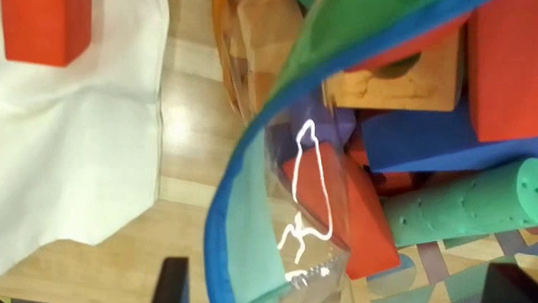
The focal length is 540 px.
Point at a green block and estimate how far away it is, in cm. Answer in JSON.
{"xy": [467, 203], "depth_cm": 32.0}
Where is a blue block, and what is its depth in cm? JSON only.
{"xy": [510, 152], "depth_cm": 30.4}
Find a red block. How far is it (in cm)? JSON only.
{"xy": [344, 210], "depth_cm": 34.6}
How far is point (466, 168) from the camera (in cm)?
31.9
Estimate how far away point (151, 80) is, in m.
0.38
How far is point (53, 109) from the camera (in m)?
0.42
